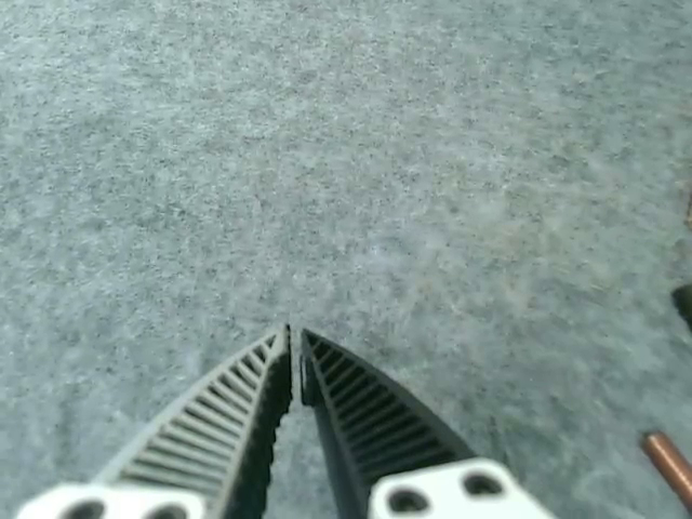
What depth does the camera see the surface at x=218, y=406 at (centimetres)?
9.7
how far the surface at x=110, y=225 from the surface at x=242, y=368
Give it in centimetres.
11.8
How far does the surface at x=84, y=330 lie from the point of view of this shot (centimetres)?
17.7
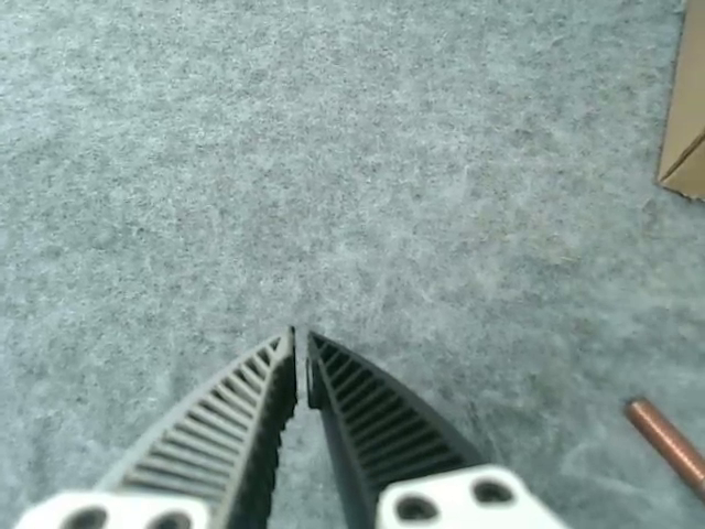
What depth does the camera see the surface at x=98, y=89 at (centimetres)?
23.0
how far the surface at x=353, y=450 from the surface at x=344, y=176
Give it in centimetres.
13.8
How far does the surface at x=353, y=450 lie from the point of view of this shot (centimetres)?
8.9
